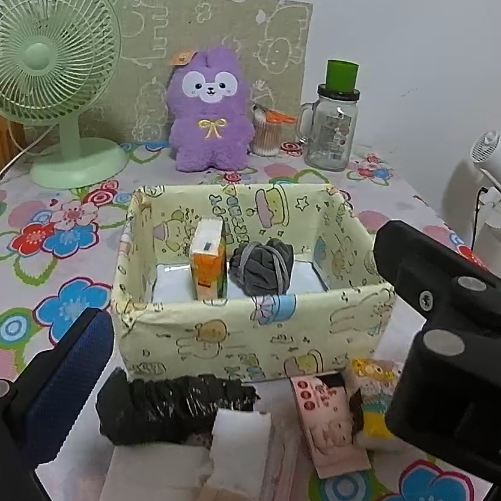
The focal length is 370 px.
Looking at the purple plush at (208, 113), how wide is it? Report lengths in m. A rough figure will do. Around 0.12m across.
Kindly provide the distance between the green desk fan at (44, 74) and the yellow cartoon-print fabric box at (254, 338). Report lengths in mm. My estimate is 397mm.
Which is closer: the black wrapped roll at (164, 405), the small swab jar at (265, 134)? Should be the black wrapped roll.
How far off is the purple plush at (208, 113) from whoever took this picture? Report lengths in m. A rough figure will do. 0.57m from the camera.
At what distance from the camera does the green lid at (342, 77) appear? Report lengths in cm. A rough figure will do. Its depth is about 57cm.
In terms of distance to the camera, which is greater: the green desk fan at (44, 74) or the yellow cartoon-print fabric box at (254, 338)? the green desk fan
